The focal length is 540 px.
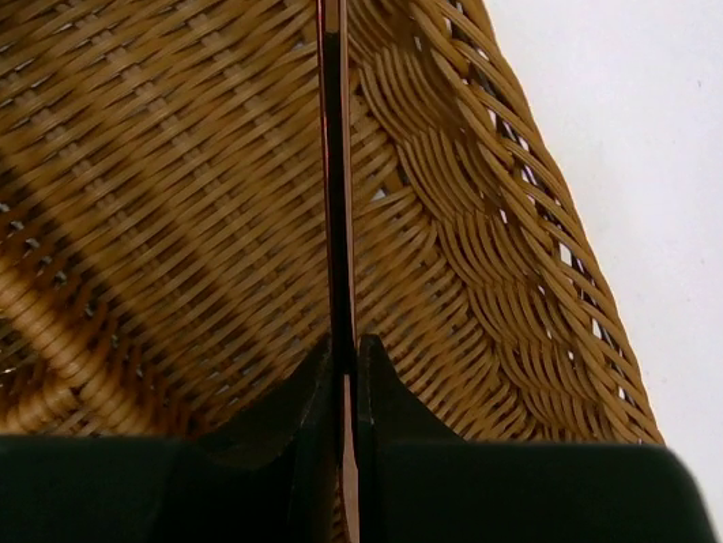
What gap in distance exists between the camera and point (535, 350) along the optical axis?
0.19 meters

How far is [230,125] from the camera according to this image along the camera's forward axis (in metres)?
0.17

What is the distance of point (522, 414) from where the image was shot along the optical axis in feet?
0.73

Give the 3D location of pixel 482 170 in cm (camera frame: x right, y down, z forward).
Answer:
(3.5, -2.9, 15.3)

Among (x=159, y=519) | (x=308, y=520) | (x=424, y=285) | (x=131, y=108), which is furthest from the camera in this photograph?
(x=424, y=285)

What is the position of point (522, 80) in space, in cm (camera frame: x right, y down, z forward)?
(6.3, -7.4, 20.7)

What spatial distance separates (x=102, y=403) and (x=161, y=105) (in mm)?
89

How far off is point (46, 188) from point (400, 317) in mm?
122

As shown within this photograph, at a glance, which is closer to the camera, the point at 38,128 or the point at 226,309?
the point at 38,128

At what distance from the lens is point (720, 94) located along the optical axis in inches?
9.62

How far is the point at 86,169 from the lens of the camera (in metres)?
0.16

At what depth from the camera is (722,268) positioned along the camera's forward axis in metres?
0.27

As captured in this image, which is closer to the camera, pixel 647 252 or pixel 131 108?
pixel 131 108

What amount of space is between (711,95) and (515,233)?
157 millimetres

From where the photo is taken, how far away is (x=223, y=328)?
0.18 m

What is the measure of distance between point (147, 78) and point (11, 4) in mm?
36

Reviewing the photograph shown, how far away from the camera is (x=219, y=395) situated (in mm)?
182
